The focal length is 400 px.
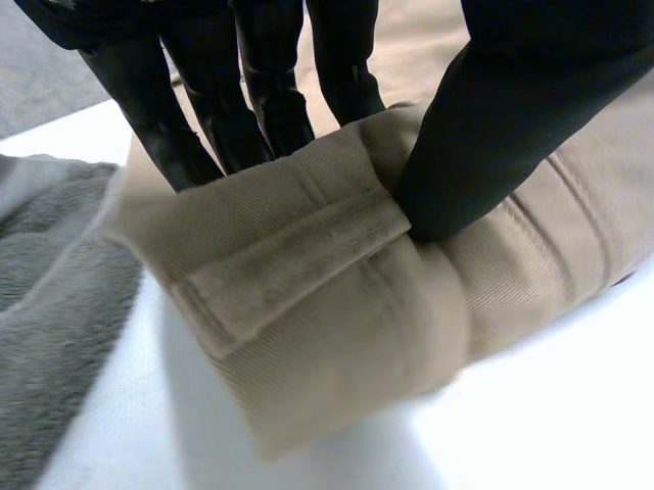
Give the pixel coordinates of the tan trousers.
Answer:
[337,305]

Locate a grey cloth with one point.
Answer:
(51, 296)

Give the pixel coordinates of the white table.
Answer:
[542,408]

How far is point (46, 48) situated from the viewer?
47.3 cm
